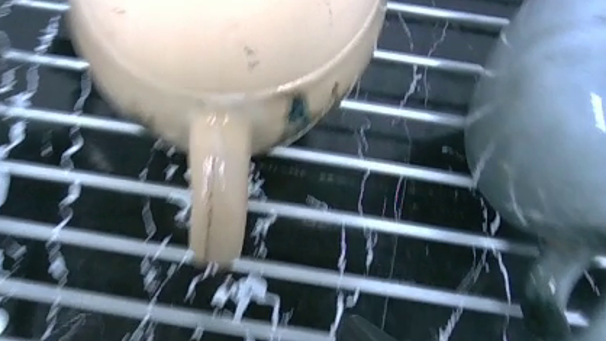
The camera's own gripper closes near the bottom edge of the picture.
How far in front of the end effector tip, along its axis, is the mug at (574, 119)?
47mm
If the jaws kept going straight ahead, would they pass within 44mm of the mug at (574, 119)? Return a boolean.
False
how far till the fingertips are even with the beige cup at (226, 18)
61mm
